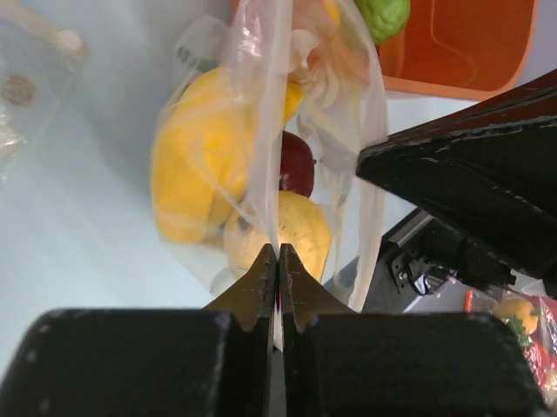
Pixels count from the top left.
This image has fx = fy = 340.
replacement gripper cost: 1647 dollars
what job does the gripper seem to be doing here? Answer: it looks like it's grabbing or handling a clear plastic bag of fruit or veg.
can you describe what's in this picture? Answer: a black gripper is up against a clear plastic bag with yellow and dark red produce-like items in it, on a pale surface with an orange container and other bags around.
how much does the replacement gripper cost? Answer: 1647 dollars
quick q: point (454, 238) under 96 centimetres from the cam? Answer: yep
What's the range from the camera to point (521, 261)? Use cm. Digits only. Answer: 12.3
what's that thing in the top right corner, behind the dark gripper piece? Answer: it's an orange container, only partly in view.
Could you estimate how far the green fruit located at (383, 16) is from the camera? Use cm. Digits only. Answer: 33.5
